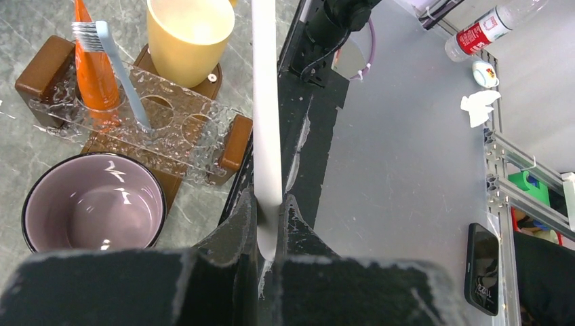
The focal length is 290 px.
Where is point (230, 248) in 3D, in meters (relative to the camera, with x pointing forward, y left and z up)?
(0.079, 0.015, -0.022)

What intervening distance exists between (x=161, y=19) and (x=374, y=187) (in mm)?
375

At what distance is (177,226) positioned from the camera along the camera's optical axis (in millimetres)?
335

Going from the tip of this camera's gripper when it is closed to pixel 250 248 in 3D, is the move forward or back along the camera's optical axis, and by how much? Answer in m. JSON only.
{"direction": "back", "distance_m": 0.068}

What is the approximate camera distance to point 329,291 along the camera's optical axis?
0.103 feet

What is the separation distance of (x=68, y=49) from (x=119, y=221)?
6.30 inches

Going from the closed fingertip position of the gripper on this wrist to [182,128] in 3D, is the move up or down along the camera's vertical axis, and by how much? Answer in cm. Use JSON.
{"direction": "up", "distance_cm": 5.3}

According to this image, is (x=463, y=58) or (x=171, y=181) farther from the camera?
(x=463, y=58)

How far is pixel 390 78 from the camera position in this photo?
584 millimetres

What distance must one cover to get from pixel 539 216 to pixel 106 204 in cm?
80.9

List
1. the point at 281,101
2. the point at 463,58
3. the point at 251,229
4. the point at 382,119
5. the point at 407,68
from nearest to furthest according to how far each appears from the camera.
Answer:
the point at 251,229, the point at 281,101, the point at 382,119, the point at 407,68, the point at 463,58

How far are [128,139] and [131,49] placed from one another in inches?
6.99

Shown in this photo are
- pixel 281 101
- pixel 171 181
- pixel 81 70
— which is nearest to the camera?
pixel 81 70

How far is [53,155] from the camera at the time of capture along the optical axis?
30.2 cm

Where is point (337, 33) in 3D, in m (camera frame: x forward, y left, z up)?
(0.463, -0.080, 0.208)

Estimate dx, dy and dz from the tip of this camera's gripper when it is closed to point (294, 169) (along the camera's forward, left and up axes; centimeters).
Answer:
(27.2, -1.7, 1.1)

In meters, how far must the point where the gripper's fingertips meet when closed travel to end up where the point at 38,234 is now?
0.173

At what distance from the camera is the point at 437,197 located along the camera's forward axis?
540 millimetres

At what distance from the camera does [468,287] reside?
1.637 feet

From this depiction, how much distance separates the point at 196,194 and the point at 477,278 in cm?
50.0

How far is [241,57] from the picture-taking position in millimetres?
444

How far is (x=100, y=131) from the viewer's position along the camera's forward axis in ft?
0.833

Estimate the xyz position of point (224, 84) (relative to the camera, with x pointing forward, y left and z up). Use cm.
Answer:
(41.6, 8.9, 11.4)

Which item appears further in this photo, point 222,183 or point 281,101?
point 281,101

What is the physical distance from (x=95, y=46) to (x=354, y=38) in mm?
509

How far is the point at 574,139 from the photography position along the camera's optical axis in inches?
41.22

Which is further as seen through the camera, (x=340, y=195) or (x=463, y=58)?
(x=463, y=58)
